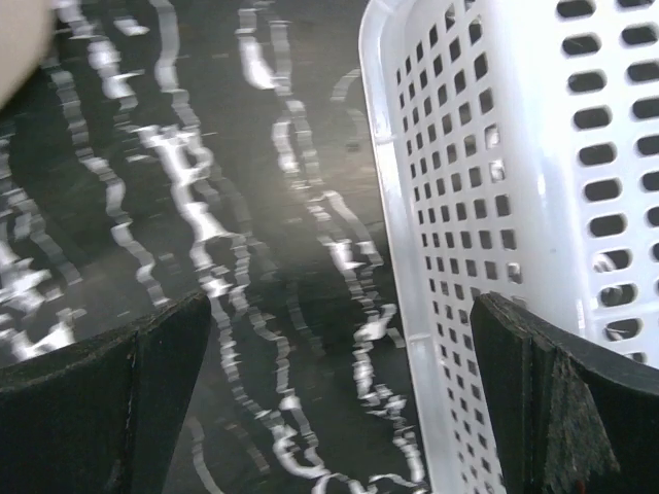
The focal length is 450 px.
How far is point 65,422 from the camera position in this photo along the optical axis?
78mm

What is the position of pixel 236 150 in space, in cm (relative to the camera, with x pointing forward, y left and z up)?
(22.4, 4.5, 4.7)

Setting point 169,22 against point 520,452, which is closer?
point 520,452

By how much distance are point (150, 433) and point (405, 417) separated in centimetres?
14.7

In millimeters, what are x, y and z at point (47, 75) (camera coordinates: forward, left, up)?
(230, 138, 84)

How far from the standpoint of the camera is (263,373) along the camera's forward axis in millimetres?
229

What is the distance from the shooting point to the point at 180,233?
0.749ft

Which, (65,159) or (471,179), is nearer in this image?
(471,179)

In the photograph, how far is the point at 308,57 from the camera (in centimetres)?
21.8

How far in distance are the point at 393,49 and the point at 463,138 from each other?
0.259 ft

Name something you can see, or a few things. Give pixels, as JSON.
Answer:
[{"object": "white basket", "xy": [598, 154]}]

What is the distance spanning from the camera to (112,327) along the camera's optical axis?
0.769ft

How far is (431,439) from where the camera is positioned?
0.22 metres

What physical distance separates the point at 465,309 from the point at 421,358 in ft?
0.19

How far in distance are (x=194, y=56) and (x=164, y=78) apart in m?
0.02

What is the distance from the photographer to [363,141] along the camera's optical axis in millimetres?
218

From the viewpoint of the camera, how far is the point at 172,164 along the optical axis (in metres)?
0.23

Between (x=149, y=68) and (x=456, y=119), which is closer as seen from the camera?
(x=456, y=119)
